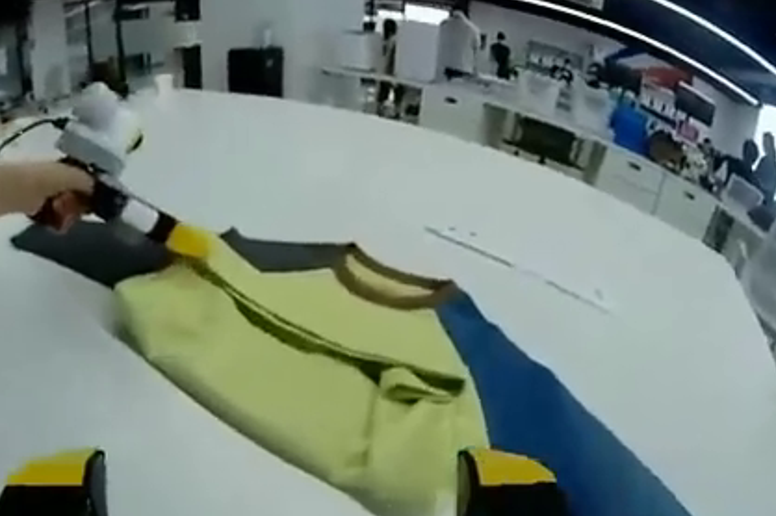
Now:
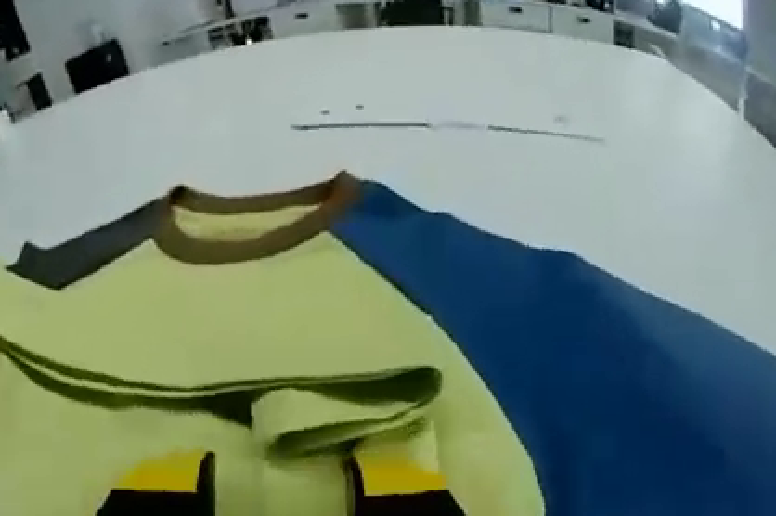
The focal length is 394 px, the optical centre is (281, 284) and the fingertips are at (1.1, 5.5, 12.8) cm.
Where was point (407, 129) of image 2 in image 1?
[496, 263]
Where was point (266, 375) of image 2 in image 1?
[393, 360]
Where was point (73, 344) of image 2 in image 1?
[284, 310]
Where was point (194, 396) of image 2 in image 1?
[358, 357]
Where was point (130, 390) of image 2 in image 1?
[322, 342]
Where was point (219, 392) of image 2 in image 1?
[373, 359]
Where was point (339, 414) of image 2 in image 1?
[421, 385]
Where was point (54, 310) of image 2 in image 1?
[267, 285]
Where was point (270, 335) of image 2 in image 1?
[393, 346]
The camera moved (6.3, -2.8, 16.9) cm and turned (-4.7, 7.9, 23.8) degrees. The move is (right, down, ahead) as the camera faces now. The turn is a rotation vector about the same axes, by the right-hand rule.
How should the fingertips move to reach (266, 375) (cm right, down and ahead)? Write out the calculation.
Match in image 1: (393, 360)
Lens distortion: small
Corrected for the turn = (393, 360) rotated by (4.7, -7.9, -23.8) degrees = (351, 287)
Disparity in y = 287 − 375 = -88 px
Pixels from centre = 287 − 284 = 3 px
Depth = (focal length × move down − pixels from centre × move ahead) ÷ disparity = (394 × (-2.8) − 3 × 16.9) ÷ (-88) = (-1103.2 − 50.7) ÷ (-88) = -1153.9 ÷ (-88) = 13.1 cm
Right of the camera = (x − centre x) × depth ÷ focal length = (266 − 281) × 13.1 ÷ 394 = -0.5 cm
Down from the camera = (y − centre y) × depth ÷ focal length = (375 − 284) × 13.1 ÷ 394 = 3.0 cm
From the fingertips = (right, down, depth) − fingertips = (-0.5, 3.0, 13.1) − (1.1, 5.5, 12.8) = (-1.6, -2.5, 0.3) cm
Would the fingertips close on that exact spot? no
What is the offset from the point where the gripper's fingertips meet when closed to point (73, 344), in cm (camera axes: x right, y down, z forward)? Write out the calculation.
Match in image 1: (284, 310)
Lens distortion: too large to triangulate
Depth ≈ 17.9 cm
Right of the camera ≈ -10.6 cm
Down from the camera ≈ 3.0 cm
From the fingertips = (right, down, depth) − fingertips = (-10.6, 3.0, 17.9) − (1.1, 5.5, 12.8) = (-11.7, -2.5, 5.1) cm
Would the fingertips close on that exact spot? no
